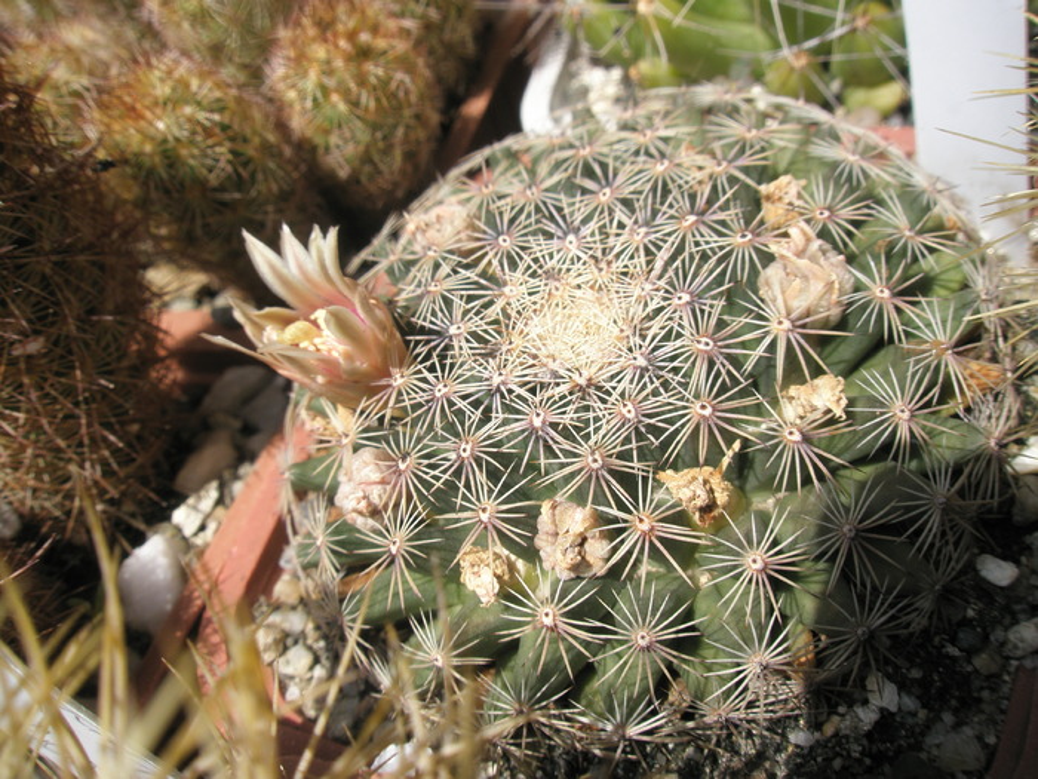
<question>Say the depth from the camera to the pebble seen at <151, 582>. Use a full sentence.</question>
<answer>Seen from the camera, the pebble seen at <151, 582> lies at a depth of 6.5 inches.</answer>
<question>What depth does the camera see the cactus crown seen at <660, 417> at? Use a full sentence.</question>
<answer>The estimated depth of the cactus crown seen at <660, 417> from the camera is 4.8 inches.</answer>
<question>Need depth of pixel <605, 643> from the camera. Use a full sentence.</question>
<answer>In camera coordinates, pixel <605, 643> has a depth of 4.9 inches.</answer>
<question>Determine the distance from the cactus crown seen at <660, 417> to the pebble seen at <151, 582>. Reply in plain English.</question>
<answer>Straight-line distance, the cactus crown seen at <660, 417> to the pebble seen at <151, 582>: 3.5 inches.</answer>
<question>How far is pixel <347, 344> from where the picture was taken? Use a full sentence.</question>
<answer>In camera coordinates, pixel <347, 344> has a depth of 5.1 inches.</answer>
